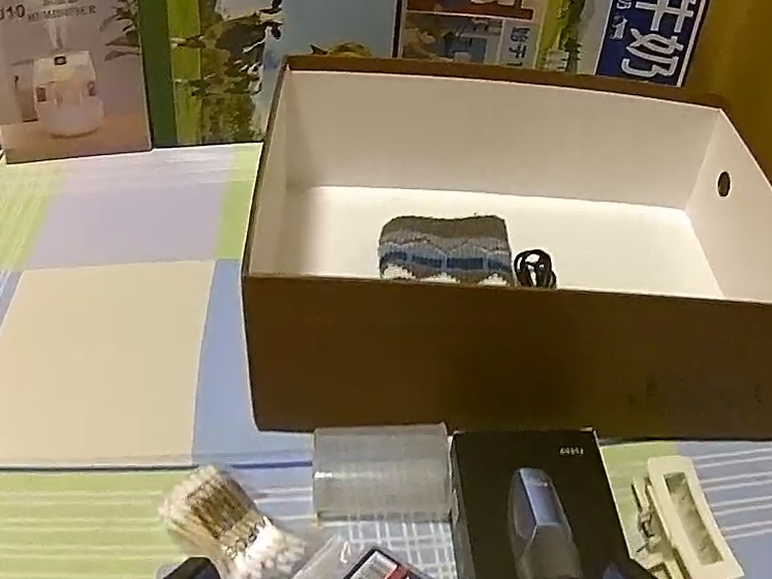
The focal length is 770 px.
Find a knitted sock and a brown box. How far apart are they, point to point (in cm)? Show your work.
Knitted sock: pixel (419, 248), depth ≈ 51.9 cm
Brown box: pixel (700, 313), depth ≈ 37.6 cm
Difference in the image plane ≈ 15.4 cm
Depth difference = 51.9 - 37.6 = 14.3 cm
Distance = √(difference in the image plane² + depth difference²) = √(15.4² + 14.3²) = 21.0 cm
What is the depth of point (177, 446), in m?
0.427
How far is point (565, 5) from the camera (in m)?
0.603
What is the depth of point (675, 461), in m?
0.423
